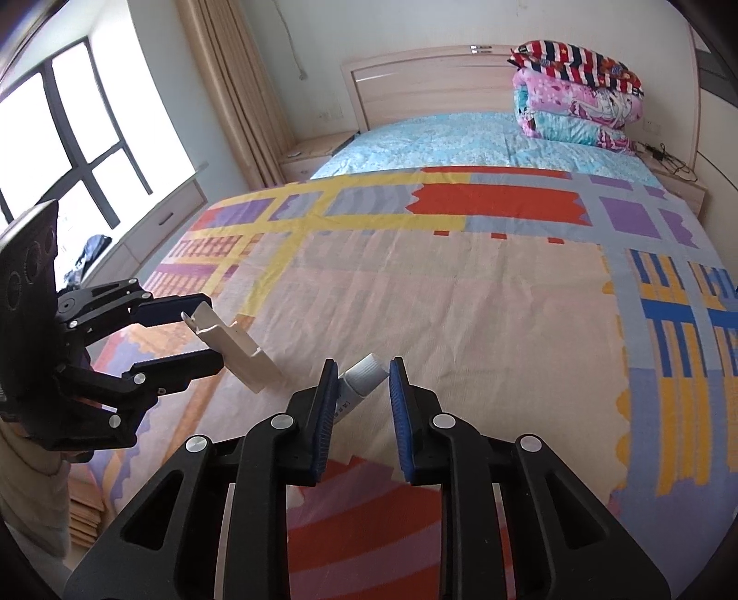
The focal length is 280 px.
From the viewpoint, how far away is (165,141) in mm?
1210

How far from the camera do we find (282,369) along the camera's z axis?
193mm

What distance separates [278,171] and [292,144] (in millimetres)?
385

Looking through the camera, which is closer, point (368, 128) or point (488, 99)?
point (488, 99)

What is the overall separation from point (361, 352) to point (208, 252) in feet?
0.959

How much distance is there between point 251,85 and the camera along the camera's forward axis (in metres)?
1.333

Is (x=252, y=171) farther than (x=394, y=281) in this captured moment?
Yes

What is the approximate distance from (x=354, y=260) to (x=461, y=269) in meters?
0.092

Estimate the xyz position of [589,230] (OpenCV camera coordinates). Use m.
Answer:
(0.198, -0.064, 0.191)

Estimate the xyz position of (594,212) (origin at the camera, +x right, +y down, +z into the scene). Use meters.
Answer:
(0.221, -0.088, 0.202)

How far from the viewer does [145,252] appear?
3.719 ft

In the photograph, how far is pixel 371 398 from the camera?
0.531 feet

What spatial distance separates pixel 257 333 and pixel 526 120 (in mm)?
1462

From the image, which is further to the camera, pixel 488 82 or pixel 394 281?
pixel 488 82

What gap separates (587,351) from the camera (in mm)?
135

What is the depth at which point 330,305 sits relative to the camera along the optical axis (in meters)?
0.219

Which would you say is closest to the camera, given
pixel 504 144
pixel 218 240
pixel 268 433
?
pixel 268 433

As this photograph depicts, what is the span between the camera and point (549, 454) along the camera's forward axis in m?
0.057

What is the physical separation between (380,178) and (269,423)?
32.7 centimetres

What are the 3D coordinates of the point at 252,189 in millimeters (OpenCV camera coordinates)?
(-766, -747, 1671)

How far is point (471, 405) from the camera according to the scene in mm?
142

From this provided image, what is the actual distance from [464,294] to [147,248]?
5.182 ft

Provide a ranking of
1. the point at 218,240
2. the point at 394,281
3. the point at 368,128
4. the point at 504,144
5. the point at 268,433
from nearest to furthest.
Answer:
1. the point at 268,433
2. the point at 394,281
3. the point at 218,240
4. the point at 504,144
5. the point at 368,128
